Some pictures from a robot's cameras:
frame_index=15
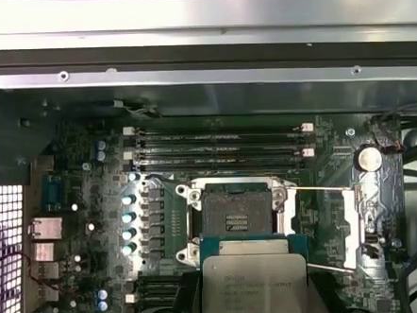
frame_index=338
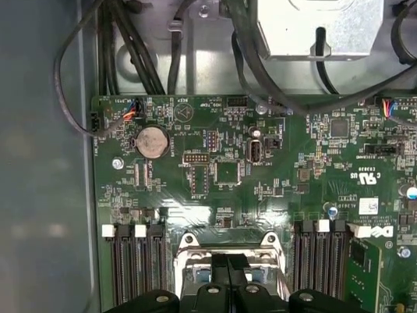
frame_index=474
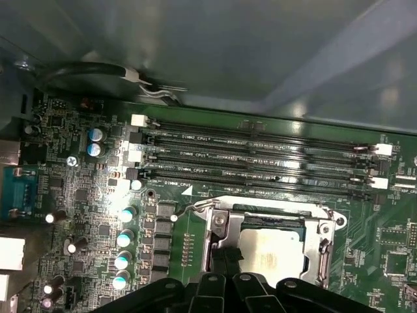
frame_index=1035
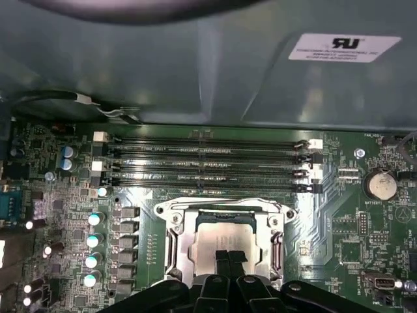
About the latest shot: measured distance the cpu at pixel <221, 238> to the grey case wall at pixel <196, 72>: 5 inches.
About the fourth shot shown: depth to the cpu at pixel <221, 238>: 7 inches.
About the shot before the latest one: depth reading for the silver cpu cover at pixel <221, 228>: 6 inches.
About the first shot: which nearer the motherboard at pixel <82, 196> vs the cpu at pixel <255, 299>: The cpu.
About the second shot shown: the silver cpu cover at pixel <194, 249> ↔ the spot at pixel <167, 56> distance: 5 inches.
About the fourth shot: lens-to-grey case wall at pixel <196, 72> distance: 4 inches.
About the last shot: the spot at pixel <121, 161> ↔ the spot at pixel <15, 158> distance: 3 inches.
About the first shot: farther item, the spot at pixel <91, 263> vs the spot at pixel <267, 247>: The spot at pixel <91, 263>.
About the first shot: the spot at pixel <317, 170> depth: 12 inches.
